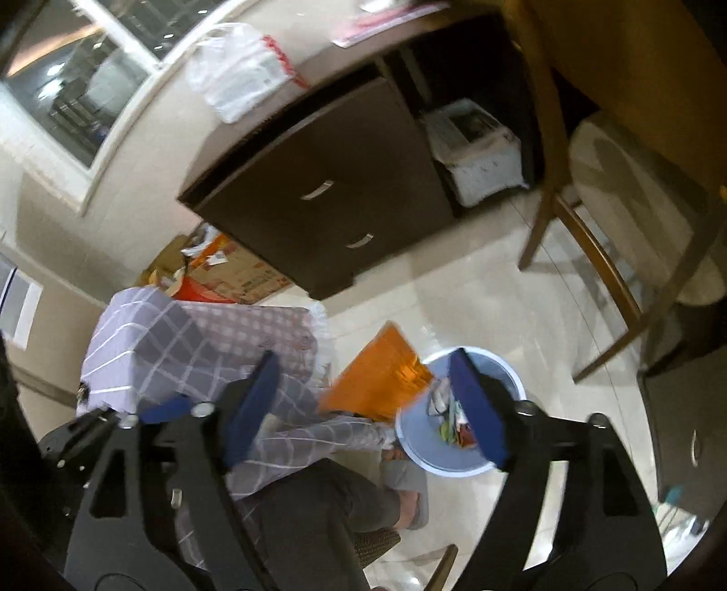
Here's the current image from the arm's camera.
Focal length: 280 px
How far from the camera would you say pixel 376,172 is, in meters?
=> I'd estimate 0.645 m.
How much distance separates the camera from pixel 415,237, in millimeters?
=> The depth is 881 mm.
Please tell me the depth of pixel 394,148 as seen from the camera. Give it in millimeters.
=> Estimated at 596 mm.
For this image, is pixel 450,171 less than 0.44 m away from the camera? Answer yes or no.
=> No
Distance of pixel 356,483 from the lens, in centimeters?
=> That's 34.9 cm.
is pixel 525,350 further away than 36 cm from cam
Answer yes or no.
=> Yes
